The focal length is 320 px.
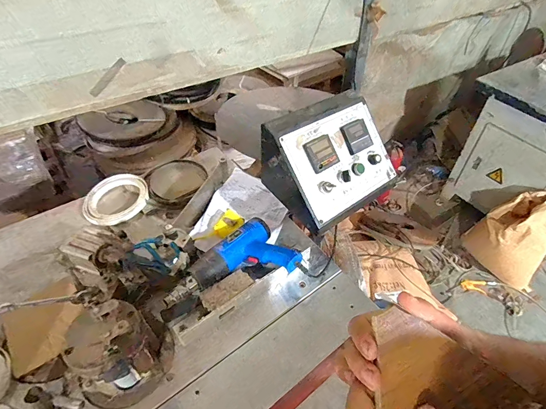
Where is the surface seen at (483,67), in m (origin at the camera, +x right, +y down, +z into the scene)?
(1.609, -1.049, 2.283)

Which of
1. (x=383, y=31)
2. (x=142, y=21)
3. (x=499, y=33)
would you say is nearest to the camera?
(x=142, y=21)

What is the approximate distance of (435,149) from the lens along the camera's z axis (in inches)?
92.15

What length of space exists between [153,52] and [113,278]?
0.717m

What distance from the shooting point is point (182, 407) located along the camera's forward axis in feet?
1.963

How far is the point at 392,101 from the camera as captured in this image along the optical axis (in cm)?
184.4

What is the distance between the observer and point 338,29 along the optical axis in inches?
51.34

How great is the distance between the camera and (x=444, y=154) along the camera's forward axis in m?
2.359

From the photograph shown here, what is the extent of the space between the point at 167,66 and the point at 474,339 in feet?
3.637

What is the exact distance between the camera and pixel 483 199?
1.727 m

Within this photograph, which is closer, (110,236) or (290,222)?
(110,236)

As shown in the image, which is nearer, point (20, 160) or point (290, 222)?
point (290, 222)

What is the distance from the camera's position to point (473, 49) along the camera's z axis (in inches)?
79.31

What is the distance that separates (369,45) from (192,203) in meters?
1.163

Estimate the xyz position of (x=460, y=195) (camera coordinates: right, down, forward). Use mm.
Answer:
(1211, -58, 1944)

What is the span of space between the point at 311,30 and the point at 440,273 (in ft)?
4.482

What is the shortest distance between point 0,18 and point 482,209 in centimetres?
218.4

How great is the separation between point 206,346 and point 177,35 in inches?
36.04

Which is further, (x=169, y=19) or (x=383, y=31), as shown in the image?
(x=383, y=31)

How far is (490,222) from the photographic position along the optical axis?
150.8 centimetres

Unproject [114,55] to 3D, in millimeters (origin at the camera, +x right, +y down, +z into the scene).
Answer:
(-460, -439, 996)

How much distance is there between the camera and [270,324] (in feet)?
2.332

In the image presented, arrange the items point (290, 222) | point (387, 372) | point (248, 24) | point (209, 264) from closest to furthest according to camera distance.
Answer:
1. point (387, 372)
2. point (209, 264)
3. point (290, 222)
4. point (248, 24)
